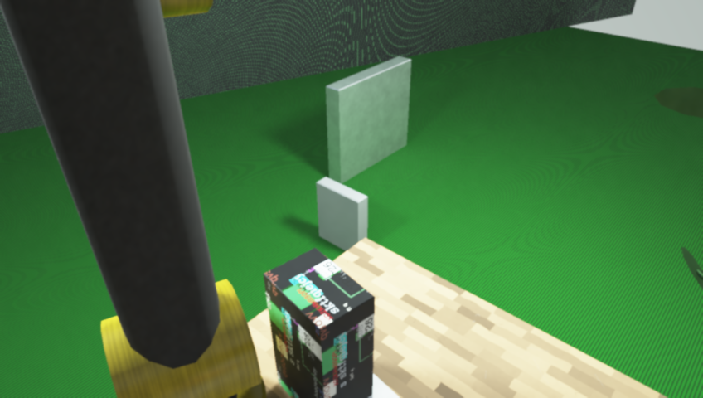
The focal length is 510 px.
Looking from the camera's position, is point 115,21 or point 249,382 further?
point 249,382

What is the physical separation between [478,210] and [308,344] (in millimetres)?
1767

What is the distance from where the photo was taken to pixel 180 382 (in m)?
0.447

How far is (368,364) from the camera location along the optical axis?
0.529m

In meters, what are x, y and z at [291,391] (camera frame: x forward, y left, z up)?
(0.577, 0.068, -0.217)

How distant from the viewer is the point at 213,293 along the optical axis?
0.446 meters

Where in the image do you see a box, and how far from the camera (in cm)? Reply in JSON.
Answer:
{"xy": [321, 328], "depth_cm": 44.9}

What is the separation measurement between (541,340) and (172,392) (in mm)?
449

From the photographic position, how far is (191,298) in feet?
1.361

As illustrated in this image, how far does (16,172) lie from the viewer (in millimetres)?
2445

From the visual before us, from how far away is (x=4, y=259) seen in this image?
1909mm

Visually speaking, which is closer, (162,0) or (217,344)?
(162,0)

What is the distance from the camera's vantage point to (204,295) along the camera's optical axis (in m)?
0.429

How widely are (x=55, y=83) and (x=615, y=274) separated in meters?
1.913

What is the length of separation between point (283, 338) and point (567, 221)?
71.32 inches

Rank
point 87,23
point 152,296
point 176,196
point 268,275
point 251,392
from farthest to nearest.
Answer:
point 251,392
point 268,275
point 152,296
point 176,196
point 87,23

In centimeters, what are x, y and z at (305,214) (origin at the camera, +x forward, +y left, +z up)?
(213.7, 19.1, -6.4)

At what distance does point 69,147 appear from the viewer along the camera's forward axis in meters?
0.315
